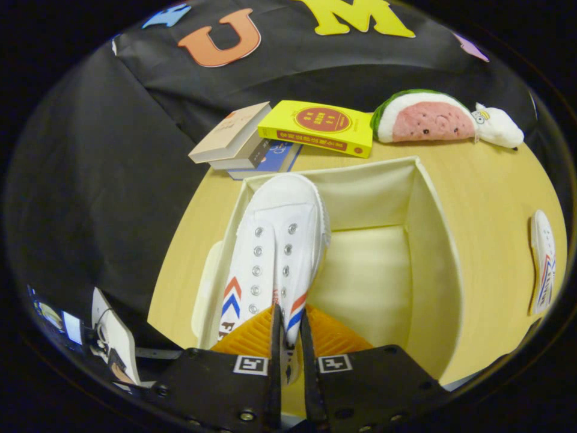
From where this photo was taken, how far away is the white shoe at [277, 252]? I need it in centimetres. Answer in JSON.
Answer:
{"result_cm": 13.8}
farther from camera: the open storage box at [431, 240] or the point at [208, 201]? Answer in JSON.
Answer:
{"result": "point at [208, 201]"}
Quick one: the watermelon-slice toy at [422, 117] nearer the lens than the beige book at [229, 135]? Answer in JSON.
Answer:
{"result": true}
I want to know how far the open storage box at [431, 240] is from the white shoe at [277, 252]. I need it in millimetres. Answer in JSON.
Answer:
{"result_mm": 139}
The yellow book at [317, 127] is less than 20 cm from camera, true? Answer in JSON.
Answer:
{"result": false}
